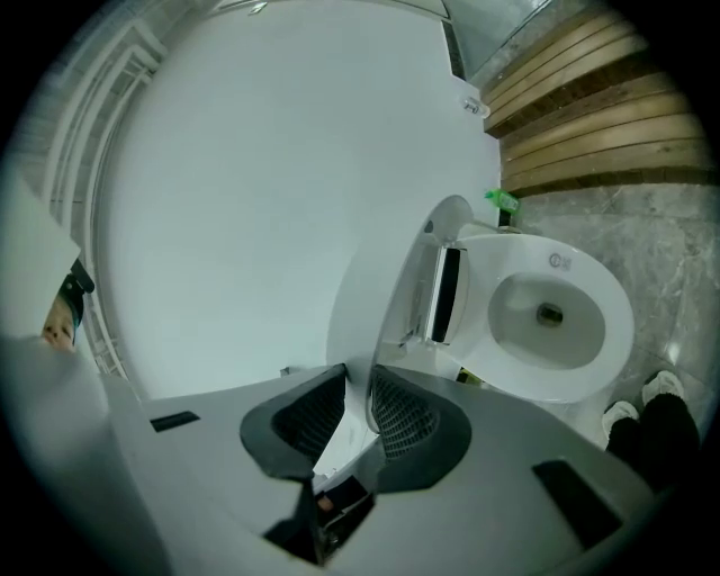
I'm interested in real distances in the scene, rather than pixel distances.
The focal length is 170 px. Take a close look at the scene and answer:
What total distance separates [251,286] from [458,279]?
30.84 inches

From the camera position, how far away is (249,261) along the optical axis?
63.6cm

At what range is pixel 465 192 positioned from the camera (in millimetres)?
672

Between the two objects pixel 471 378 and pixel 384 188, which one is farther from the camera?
pixel 471 378

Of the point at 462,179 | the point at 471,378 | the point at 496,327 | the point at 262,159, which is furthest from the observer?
the point at 471,378

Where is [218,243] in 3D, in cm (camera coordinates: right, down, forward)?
(-61.7, -18.1, 60.4)

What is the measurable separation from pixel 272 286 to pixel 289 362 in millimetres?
369

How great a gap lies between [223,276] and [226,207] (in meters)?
0.299

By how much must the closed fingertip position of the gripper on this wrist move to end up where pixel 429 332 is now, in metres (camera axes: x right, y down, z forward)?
(0.243, 0.111, 0.446)

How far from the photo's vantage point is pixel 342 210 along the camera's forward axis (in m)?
0.645

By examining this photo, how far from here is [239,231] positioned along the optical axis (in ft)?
1.997

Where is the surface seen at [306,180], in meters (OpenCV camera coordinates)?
(-0.218, -0.421, 0.606)

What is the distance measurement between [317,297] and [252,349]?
416mm

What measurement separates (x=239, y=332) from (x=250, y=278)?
0.268 m

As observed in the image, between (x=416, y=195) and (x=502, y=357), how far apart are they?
2.186 ft

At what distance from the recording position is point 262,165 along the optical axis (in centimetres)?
56.9

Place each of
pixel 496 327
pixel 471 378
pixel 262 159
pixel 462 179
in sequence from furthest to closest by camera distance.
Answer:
pixel 471 378 > pixel 462 179 > pixel 262 159 > pixel 496 327

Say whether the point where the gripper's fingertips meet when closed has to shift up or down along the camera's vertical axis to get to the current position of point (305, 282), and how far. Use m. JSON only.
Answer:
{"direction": "up", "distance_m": 0.062}

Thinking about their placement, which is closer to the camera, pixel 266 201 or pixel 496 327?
pixel 496 327

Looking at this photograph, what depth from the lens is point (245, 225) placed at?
609 mm

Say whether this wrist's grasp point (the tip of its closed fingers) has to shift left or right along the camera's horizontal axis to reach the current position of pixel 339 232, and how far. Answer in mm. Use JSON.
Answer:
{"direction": "left", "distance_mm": 79}

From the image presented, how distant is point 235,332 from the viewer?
0.676 metres

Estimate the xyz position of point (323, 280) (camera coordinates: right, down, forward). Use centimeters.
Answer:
(-15.3, -1.8, 68.7)

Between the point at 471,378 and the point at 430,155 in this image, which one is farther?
the point at 471,378

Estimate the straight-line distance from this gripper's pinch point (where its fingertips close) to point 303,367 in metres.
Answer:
0.767

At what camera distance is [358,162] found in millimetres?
612

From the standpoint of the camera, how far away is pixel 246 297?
0.659 meters
